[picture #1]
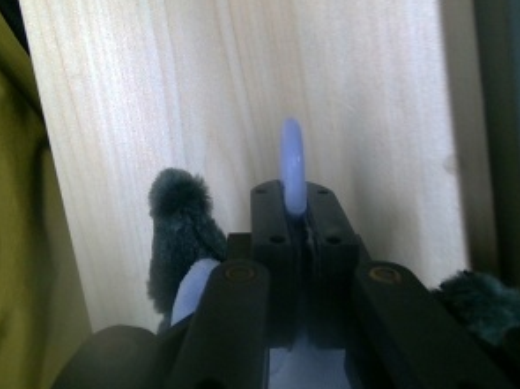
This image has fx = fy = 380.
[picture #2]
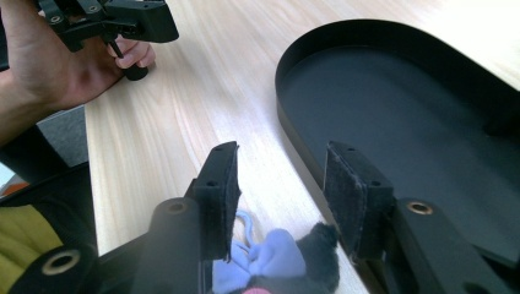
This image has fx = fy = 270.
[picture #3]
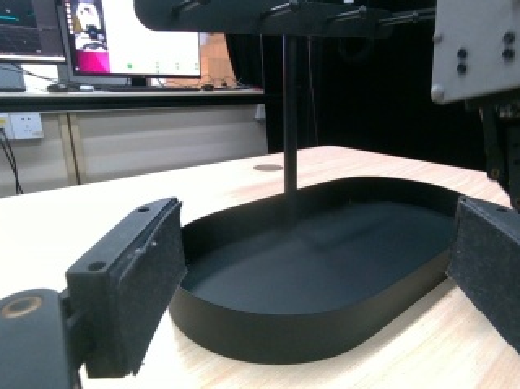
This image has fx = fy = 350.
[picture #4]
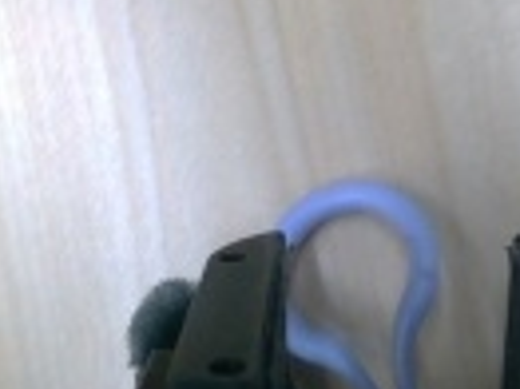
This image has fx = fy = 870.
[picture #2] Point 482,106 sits 209mm from the camera.
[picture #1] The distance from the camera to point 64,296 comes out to 240mm.
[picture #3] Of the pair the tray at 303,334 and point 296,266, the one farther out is point 296,266.
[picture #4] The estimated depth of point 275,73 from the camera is 133mm.
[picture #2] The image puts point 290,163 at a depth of 207mm.
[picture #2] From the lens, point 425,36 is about 229mm away.
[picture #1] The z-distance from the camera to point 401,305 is 63mm.
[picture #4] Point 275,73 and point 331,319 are 38mm apart.
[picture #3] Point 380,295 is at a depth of 183mm.
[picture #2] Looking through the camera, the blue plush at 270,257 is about 137mm away.
